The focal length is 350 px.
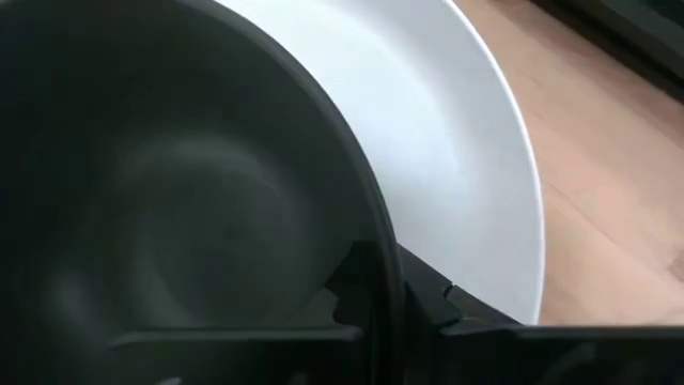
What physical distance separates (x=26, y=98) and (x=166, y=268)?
2.83 inches

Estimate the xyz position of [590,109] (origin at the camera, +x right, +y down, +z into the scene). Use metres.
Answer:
(0.093, -0.032, 0.129)

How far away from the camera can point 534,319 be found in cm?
11.9

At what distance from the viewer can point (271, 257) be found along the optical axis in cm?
12.8

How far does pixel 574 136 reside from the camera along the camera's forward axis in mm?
131

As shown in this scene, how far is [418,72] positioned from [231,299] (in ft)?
0.364

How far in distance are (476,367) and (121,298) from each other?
5.38 inches

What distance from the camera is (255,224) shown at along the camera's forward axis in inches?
5.06

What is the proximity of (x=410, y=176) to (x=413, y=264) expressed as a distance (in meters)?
0.058

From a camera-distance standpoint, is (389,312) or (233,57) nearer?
(389,312)

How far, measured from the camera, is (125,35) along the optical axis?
3.94 inches

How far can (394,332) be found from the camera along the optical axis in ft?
0.245

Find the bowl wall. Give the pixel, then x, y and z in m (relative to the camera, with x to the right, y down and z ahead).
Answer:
(192, 214), at (-0.057, 0.008, 0.132)

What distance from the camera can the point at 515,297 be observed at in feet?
0.396

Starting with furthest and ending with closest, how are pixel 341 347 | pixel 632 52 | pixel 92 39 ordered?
pixel 632 52
pixel 92 39
pixel 341 347

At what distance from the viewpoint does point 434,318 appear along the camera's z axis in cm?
6.1

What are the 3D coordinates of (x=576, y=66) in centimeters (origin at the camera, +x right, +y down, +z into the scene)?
(8.8, -4.8, 13.0)

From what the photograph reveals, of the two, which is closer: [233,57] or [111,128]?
[233,57]
